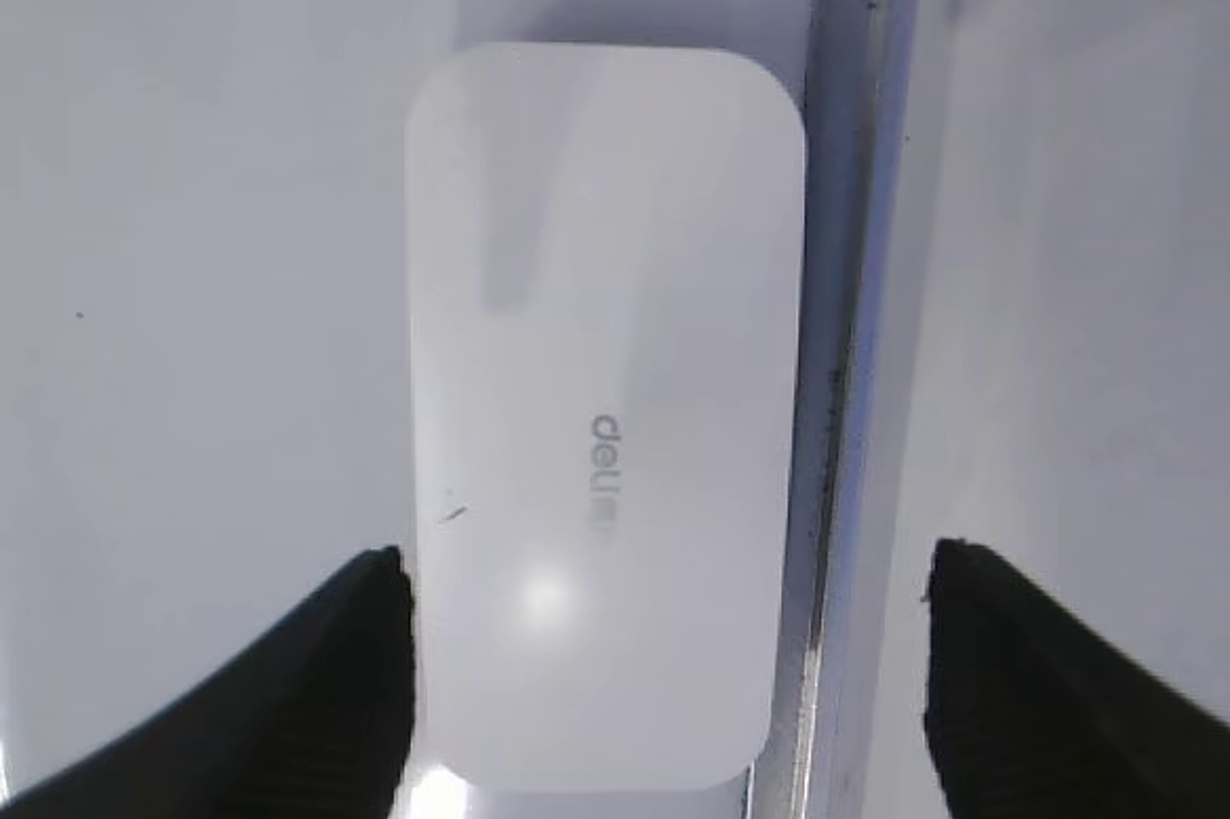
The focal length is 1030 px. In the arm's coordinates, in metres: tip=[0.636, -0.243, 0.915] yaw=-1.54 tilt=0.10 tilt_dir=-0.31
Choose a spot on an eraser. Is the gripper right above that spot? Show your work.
Eraser: pixel (601, 497)
Going straight down, the gripper lands at: (650, 425)
Error right in the picture ~ -0.008 m
Error up in the picture ~ -0.014 m
Picture right, in the arm's axes = (cos(yaw), sin(yaw)) = (cos(-1.54), sin(-1.54)) = (0.031, -1.000)
Picture up, in the arm's axes = (-sin(yaw), cos(yaw)) = (1.000, 0.031)
Move = error right * picture right + error up * picture up = -0.008 * (0.031, -1.000) + (-0.014) * (1.000, 0.031) = (-0.014, 0.008) m
Target = tip + move = (0.636, -0.243) + (-0.014, 0.008) = (0.622, -0.235) m
Distance to move = sqrt((-0.014)**2 + 0.008**2) = 0.016 m
Lined up (within 0.02 m)? 0.016 < 0.02, so yes
